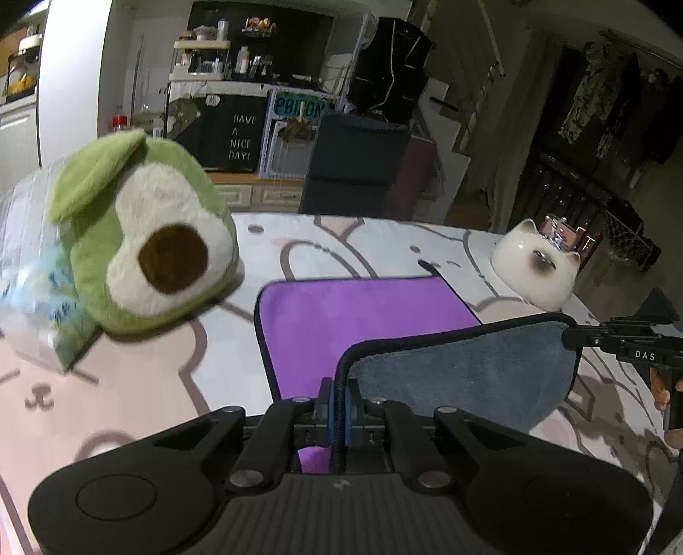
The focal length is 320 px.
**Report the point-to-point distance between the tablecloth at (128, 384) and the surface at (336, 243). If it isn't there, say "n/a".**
roughly 343 mm

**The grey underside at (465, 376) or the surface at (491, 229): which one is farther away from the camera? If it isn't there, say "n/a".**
the surface at (491, 229)

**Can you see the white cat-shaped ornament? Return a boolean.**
true

